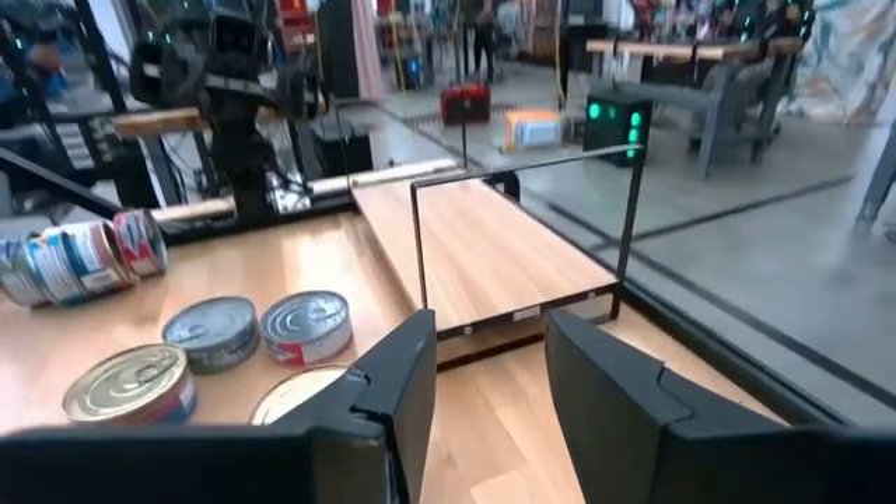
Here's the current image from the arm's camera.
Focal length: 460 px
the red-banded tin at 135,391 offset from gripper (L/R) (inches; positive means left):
9.9
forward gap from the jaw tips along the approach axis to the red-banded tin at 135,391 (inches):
7.6
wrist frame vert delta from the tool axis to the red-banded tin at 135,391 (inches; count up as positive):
-6.6
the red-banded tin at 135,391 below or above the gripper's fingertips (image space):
below
